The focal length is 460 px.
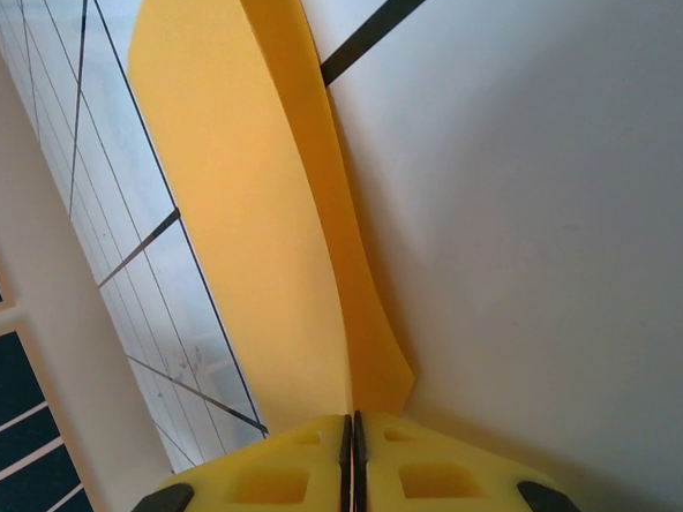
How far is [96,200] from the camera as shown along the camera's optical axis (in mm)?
364

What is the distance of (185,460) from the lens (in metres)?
0.488

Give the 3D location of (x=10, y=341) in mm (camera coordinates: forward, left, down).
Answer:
(593, 435, 113)

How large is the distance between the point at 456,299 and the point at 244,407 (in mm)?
163

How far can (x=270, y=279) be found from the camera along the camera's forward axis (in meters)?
0.125

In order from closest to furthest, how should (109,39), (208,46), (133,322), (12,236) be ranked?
(208,46) < (109,39) < (133,322) < (12,236)

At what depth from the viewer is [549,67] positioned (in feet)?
0.171

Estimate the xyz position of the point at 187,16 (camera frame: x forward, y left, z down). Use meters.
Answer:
(0.108, 0.036, -0.056)

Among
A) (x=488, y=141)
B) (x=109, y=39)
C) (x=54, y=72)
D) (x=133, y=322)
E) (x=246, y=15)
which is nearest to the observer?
(x=488, y=141)

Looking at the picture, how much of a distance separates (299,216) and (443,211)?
36 mm

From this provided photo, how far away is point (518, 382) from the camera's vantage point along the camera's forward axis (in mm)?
71

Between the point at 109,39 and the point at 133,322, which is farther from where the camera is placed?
the point at 133,322

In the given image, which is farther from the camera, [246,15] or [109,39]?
[109,39]

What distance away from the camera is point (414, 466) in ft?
0.227

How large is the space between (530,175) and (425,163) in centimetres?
1.8

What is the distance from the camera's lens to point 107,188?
306 mm

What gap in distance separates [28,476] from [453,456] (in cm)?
72.1

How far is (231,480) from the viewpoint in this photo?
0.065 metres

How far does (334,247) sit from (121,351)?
656mm

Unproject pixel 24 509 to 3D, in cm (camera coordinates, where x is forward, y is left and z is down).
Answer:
(58.3, 41.4, 33.1)

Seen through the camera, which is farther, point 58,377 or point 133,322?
point 58,377

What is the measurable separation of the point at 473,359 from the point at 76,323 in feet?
2.230

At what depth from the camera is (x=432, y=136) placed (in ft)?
0.228
